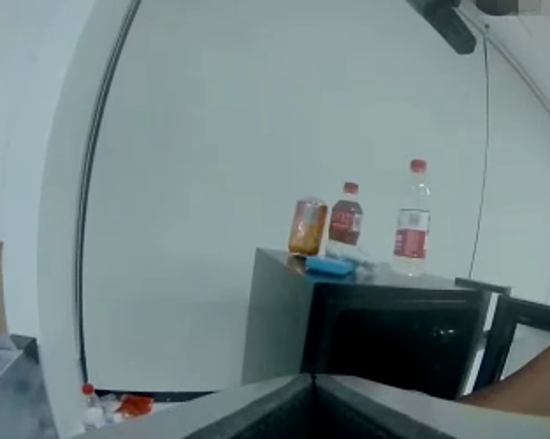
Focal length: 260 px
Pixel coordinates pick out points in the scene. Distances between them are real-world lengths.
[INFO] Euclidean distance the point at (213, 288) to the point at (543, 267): 99 inches
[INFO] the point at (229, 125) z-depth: 32 inches
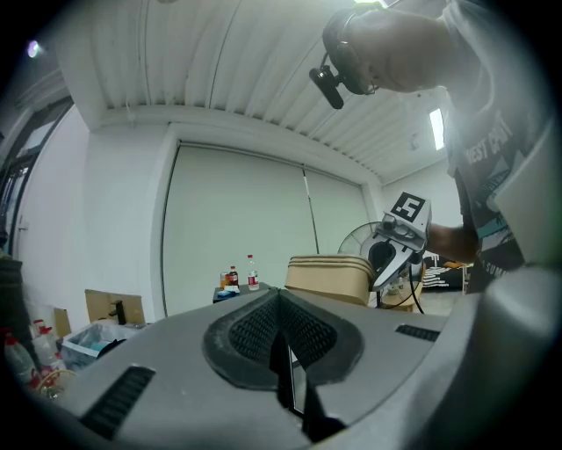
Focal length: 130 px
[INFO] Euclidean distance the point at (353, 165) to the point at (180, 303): 129 inches
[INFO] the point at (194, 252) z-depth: 41 inches
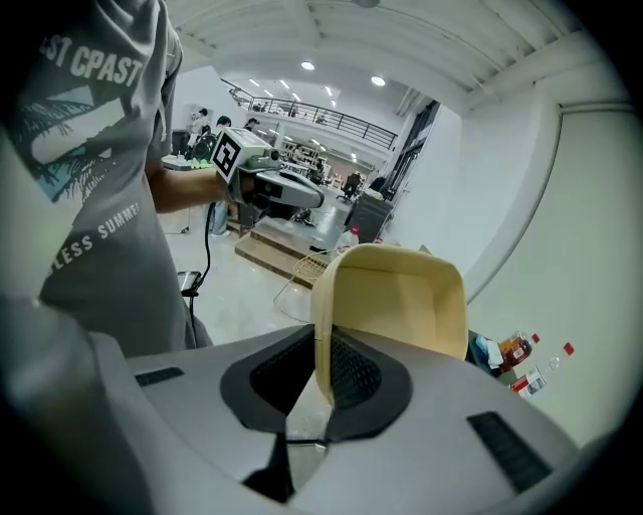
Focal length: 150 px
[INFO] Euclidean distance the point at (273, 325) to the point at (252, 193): 52 inches
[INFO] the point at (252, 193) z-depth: 8 inches
